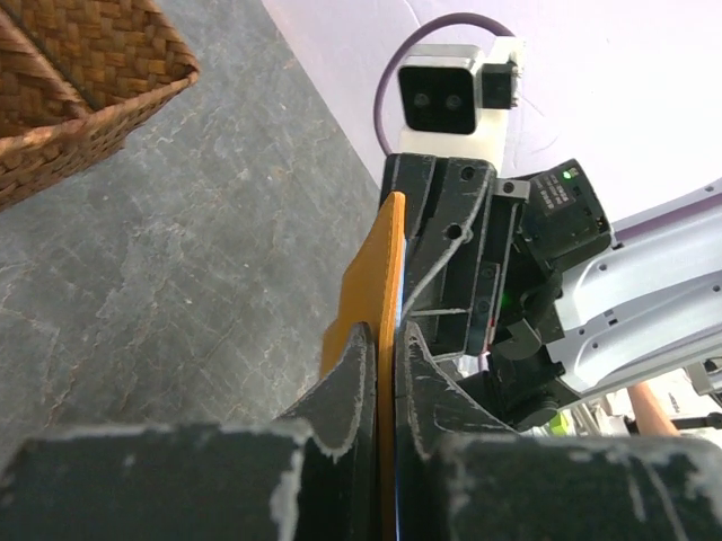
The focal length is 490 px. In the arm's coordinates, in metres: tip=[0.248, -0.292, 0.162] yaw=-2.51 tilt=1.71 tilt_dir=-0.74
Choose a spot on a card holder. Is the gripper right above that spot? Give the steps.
Card holder: pixel (378, 283)
Spot straight below the gripper: (91, 489)
Error right in the picture: about -0.014 m (measured in the arm's xy plane; from this camera angle, the point appears right of the landing spot)
Error up in the picture: about 0.004 m
Picture right, in the arm's axes = (cos(yaw), sin(yaw)) = (cos(-2.51), sin(-2.51)) = (-0.807, -0.590)
Picture up, in the arm's axes = (-sin(yaw), cos(yaw)) = (0.590, -0.807)
Move = error right * picture right + error up * picture up = -0.014 * (-0.807, -0.590) + 0.004 * (0.590, -0.807) = (0.014, 0.005) m
Goal = tip + move = (0.248, -0.292) + (0.014, 0.005) = (0.262, -0.287) m
Length of the move = sqrt(0.014^2 + 0.005^2) = 0.015 m
Lined up (within 0.02 m)? 0.015 < 0.02, so yes
